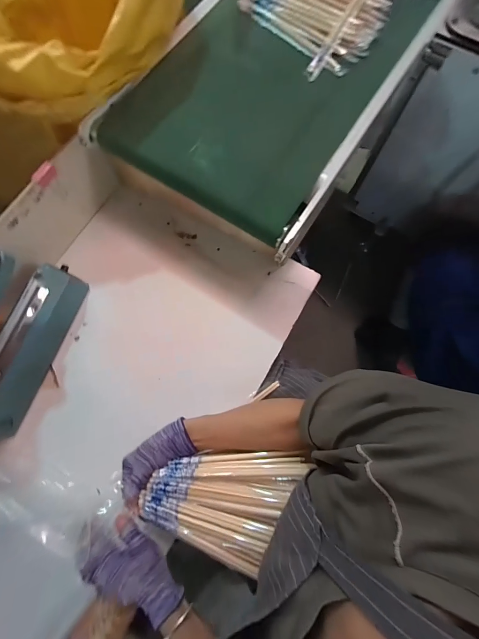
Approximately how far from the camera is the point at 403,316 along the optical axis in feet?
2.70

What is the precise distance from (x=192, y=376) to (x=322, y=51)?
2.088 feet

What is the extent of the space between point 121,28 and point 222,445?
632 mm

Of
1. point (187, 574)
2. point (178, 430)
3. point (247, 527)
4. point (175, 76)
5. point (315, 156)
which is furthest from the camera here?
point (187, 574)

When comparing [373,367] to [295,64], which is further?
[373,367]

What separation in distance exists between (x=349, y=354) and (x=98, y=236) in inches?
33.98

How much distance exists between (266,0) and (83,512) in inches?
38.49

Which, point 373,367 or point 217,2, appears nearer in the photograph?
point 217,2

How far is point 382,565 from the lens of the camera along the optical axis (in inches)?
6.61

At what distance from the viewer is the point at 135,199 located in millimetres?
618

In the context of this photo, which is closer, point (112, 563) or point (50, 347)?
point (112, 563)

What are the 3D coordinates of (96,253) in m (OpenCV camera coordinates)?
(-0.299, -0.138, 0.585)

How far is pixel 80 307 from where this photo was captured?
0.57 metres

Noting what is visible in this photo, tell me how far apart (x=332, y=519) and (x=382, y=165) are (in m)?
0.93

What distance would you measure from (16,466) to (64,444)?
0.244ft

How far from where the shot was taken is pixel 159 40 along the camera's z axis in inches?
19.77

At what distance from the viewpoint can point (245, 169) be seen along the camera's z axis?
0.48 metres

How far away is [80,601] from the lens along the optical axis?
424mm

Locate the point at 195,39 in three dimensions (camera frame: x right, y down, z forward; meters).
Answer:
(-0.086, -0.542, 0.543)

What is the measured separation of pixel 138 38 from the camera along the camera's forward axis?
0.45 meters

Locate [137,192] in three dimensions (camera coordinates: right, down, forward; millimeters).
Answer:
(-226, -281, 619)

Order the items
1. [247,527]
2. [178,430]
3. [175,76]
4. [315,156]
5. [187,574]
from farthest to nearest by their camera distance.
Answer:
[187,574] → [175,76] → [315,156] → [178,430] → [247,527]

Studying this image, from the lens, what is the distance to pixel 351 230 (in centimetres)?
110.8
